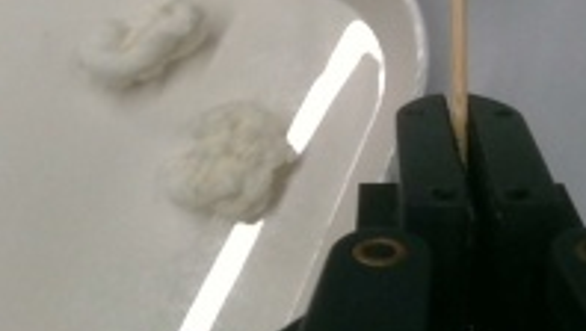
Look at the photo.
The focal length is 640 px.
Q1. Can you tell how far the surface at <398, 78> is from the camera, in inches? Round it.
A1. 5in.

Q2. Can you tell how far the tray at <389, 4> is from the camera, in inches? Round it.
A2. 5in.

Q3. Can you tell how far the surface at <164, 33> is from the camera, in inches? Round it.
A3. 5in.

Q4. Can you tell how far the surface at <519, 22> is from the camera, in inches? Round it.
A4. 6in.

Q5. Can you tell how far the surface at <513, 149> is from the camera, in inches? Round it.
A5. 3in.

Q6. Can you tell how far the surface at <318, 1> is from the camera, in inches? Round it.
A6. 6in.

